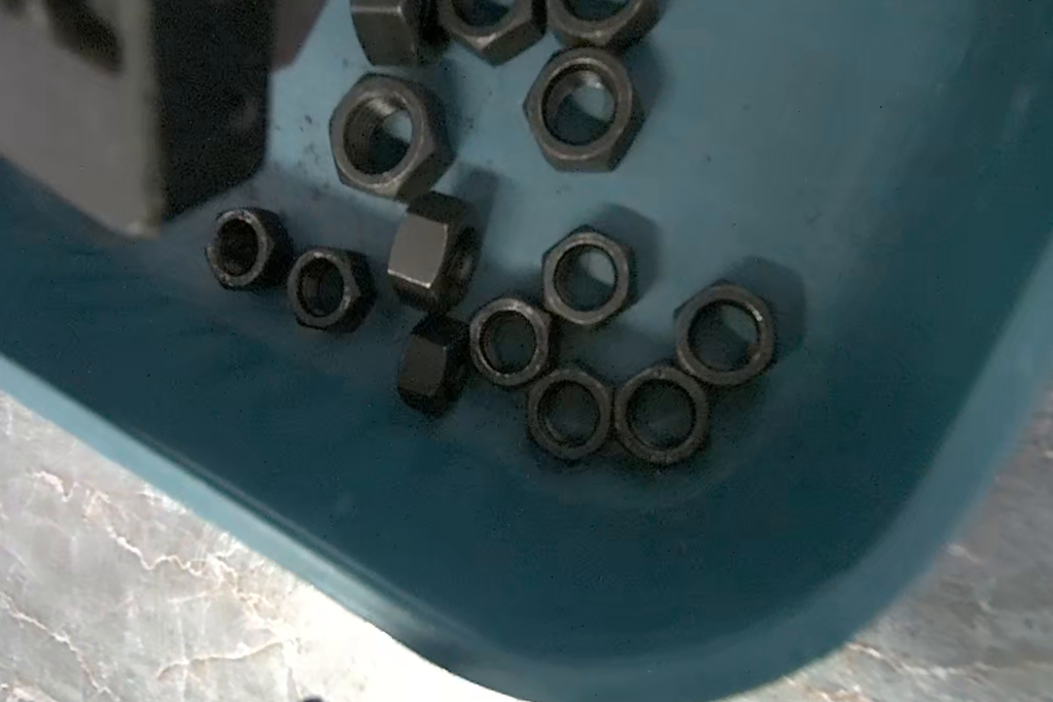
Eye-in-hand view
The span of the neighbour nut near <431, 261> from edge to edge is 1.8 centimetres.
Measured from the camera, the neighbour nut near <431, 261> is 14.0 centimetres away.
